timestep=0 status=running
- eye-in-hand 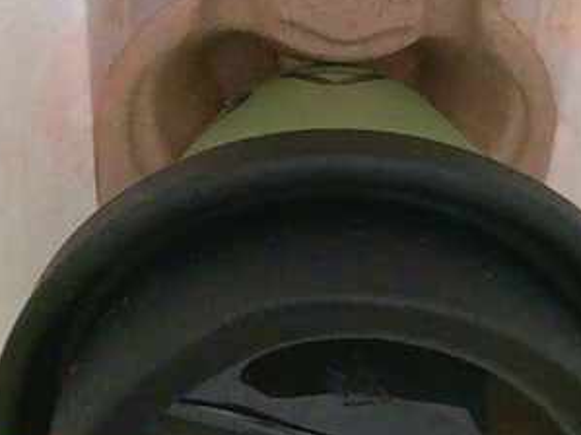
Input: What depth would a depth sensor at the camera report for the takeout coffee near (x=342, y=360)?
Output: 7.3 centimetres.
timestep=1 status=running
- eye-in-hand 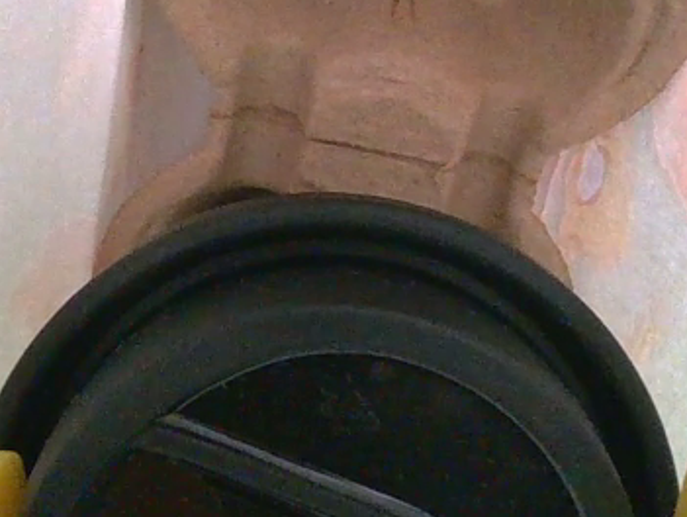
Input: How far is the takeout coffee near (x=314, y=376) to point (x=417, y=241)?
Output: 2.1 centimetres.
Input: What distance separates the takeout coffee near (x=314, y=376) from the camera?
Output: 8.9 centimetres.
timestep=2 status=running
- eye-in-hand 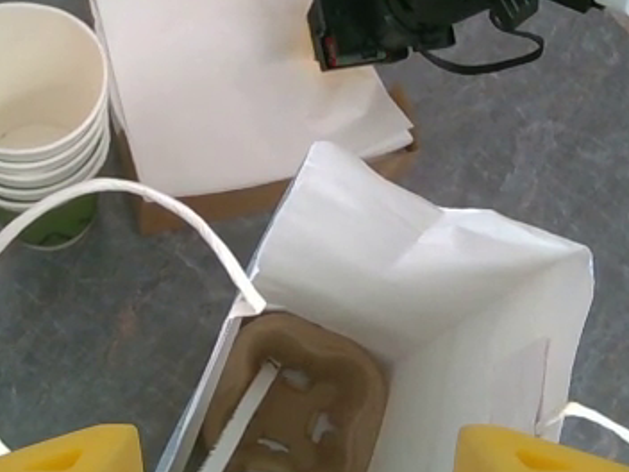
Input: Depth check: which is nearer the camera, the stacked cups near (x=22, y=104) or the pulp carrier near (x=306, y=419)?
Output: The stacked cups.
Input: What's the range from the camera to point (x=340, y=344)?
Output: 45.6 centimetres.
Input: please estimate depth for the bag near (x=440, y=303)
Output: 34.5 centimetres.
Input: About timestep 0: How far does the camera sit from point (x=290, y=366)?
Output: 7.4 centimetres.
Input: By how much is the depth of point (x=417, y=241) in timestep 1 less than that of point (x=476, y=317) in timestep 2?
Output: 24.8 centimetres.
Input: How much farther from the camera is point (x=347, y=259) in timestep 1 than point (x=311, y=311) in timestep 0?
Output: 2.6 centimetres.
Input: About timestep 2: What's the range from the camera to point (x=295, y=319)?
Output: 45.4 centimetres.
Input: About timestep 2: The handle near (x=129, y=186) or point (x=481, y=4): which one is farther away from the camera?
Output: Point (x=481, y=4).
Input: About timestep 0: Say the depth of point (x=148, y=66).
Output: 17.2 centimetres.
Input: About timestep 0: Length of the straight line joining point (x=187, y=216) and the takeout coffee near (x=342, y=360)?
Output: 2.2 centimetres.
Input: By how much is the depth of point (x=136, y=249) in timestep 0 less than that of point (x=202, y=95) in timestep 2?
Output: 42.2 centimetres.
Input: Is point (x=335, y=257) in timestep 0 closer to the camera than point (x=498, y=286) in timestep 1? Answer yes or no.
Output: Yes.
